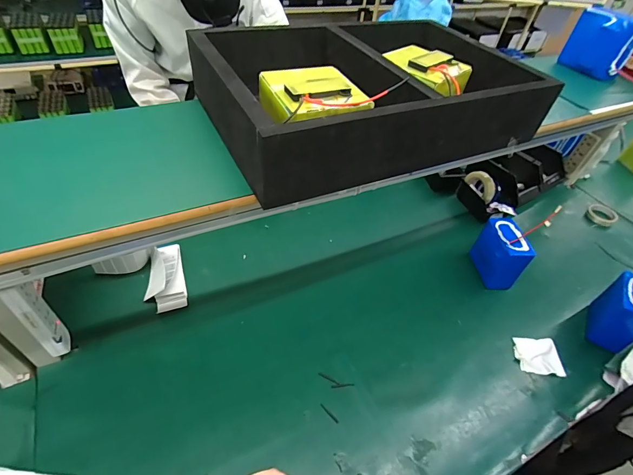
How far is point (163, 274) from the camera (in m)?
0.879
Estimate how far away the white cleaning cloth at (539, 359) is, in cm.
85.6
